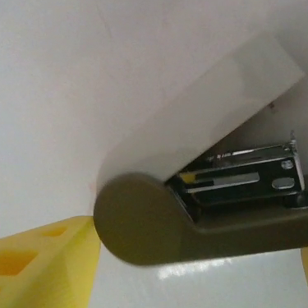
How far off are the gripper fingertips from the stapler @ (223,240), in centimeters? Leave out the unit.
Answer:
1.7
